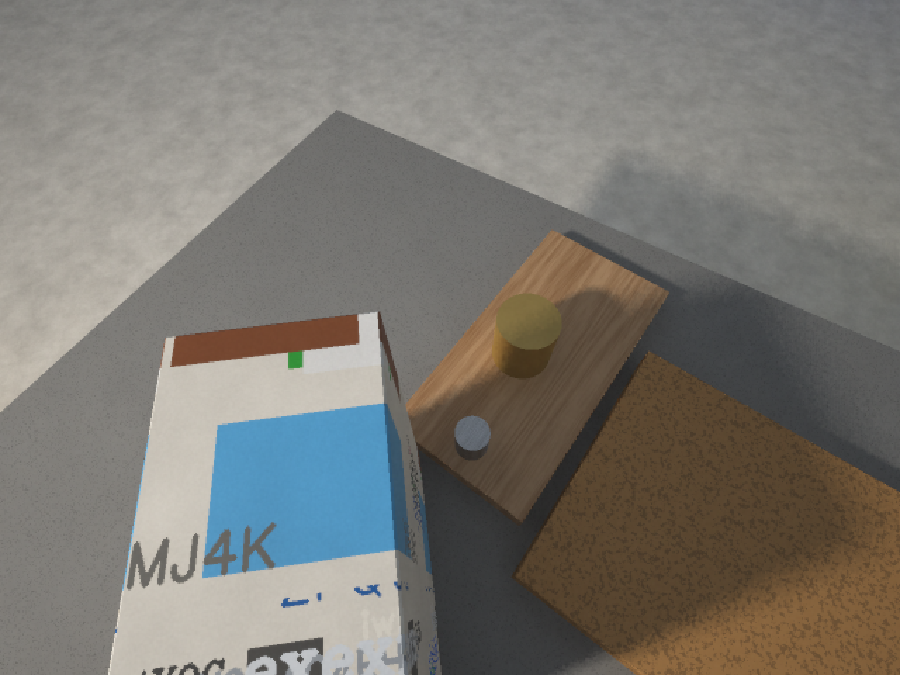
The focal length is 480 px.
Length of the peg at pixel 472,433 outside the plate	1.0 inches
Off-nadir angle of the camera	28°
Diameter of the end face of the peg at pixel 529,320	1.7 inches
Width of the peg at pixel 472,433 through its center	0.9 inches
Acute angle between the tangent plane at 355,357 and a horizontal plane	0°
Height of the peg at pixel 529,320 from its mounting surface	1.9 inches
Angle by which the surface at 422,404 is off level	0°
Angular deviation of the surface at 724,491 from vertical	90°
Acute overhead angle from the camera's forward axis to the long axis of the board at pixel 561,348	38°
